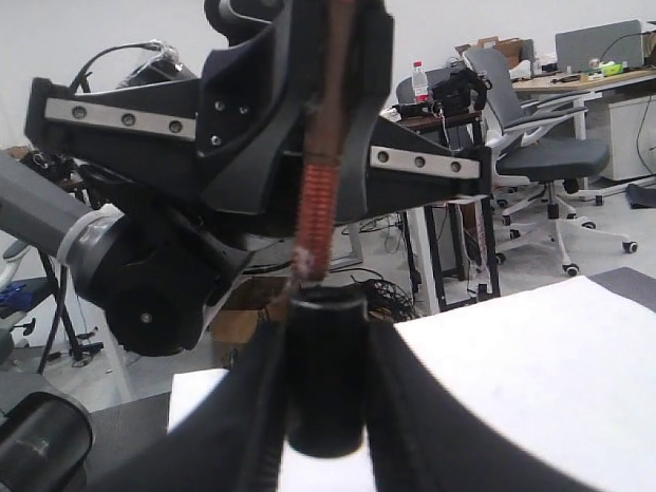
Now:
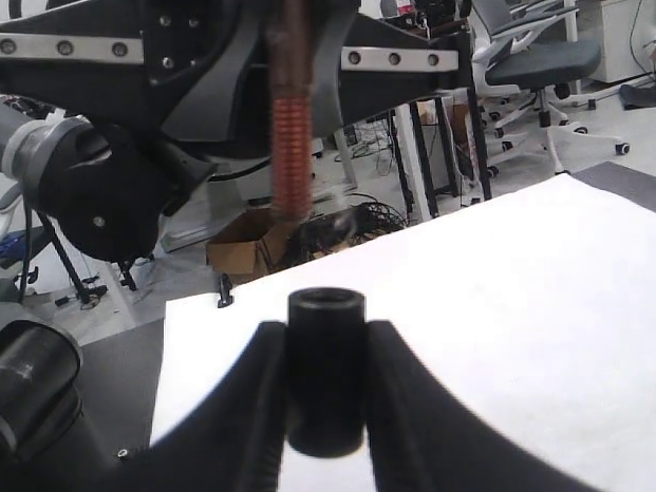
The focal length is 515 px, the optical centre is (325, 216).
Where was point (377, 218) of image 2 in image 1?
[383, 296]
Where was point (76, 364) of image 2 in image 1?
[89, 442]
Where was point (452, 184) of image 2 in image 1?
[459, 267]
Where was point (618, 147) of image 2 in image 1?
[626, 245]
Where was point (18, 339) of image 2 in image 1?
[35, 412]
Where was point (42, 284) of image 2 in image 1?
[37, 336]
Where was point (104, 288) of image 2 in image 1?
[99, 346]
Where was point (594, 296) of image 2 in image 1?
[617, 409]
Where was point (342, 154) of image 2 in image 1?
[350, 228]
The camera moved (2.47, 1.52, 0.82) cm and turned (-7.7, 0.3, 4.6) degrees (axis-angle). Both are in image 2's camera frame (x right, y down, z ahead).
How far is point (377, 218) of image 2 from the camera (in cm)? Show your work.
In image 1: (383, 296)
Lens distortion: small
Corrected for the turn = (383, 296) rotated by (7.7, -0.3, -4.6) degrees = (383, 221)
Parallax in x = 383 - 377 = 6 px, too small to triangulate
Depth ≈ 201.5 cm
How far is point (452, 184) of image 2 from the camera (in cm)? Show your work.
In image 1: (459, 267)
Lens distortion: small
Corrected for the turn = (459, 267) rotated by (7.7, -0.3, -4.6) degrees = (457, 187)
Parallax in x = 457 - 452 = 5 px, too small to triangulate
Depth ≈ 241.5 cm
